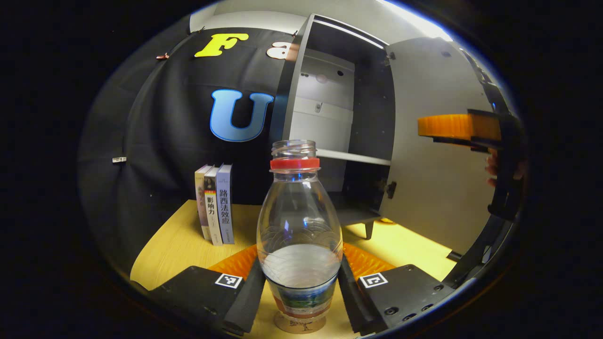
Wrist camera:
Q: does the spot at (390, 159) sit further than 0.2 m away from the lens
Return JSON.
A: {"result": true}
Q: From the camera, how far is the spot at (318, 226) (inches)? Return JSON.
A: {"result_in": 3.2}
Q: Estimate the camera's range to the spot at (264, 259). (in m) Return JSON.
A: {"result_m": 0.081}
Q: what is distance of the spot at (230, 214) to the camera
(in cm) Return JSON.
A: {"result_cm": 35.8}
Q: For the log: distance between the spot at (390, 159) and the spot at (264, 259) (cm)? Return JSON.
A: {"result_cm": 47.0}
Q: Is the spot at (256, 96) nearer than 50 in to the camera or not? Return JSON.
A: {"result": true}
